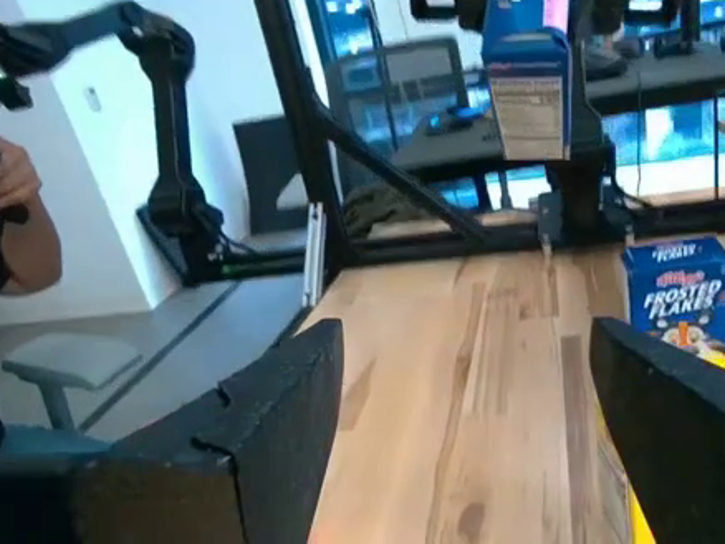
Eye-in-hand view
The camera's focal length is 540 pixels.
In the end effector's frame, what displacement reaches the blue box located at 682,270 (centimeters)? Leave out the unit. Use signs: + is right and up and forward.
17.5, -9.4, 25.8
